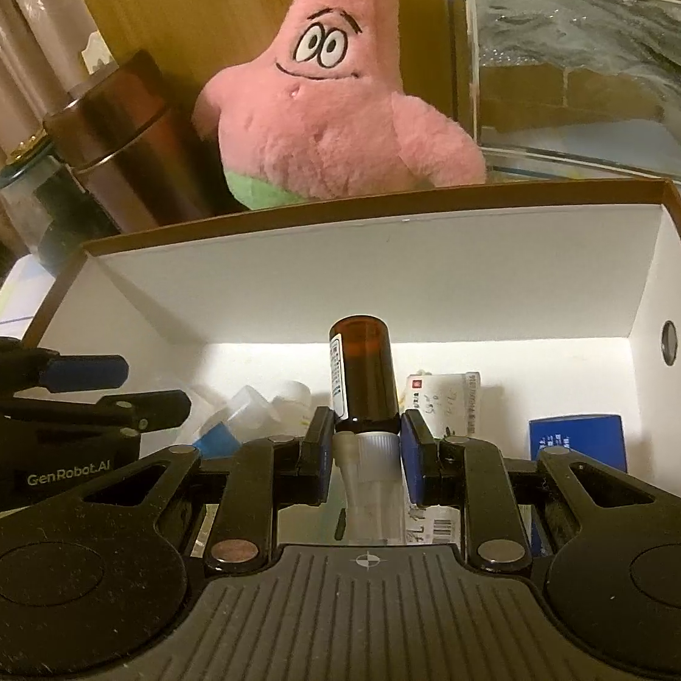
(1) Is the measured width of the dark bottle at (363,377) above 8 mm?
Solution: Yes.
(2) To place the box at (549,289) at the dark bottle, which direction across the image would it travel, left or right?
Solution: Left.
(3) So in this shot, is the dark bottle right or left of the blue carton at (593,435)?
Solution: Left.
(4) Does the blue carton at (593,435) need to move down or up in the image so that it reaches the box at (549,289)?
Solution: Up.
(5) Does sliding the box at (549,289) across to the dark bottle bring it closer to the camera or take it farther from the camera?
Solution: Closer.
